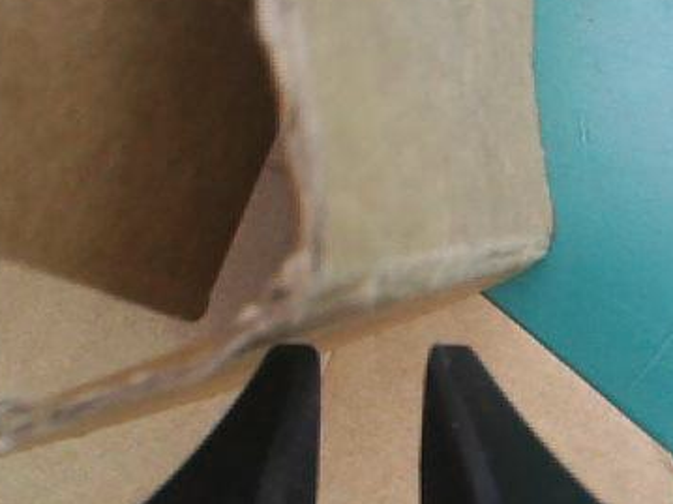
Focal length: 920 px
(1) How far from the camera would you say the point at (x=619, y=203) is, in mm? Number only.
Solution: 232
(2) Camera-wise, the point at (x=310, y=415) or the point at (x=634, y=373), which is closer?
Solution: point at (x=310, y=415)
(3) the point at (x=105, y=356) further than 200 millimetres from cam
Reply YES or NO.
Solution: YES
(4) Does the point at (x=522, y=356) lie beyond 100 millimetres of the camera? Reply YES or NO.
Solution: YES
(5) Please compute the straight-line distance between the point at (x=105, y=356) and the point at (x=522, y=356). Use mm. Number only.
Solution: 111
(6) From where this photo was taken, how far away is the point at (x=587, y=126), in mm? Number only.
Solution: 233
(7) distance camera the point at (x=377, y=495)
Use mm. Number only.
Solution: 241
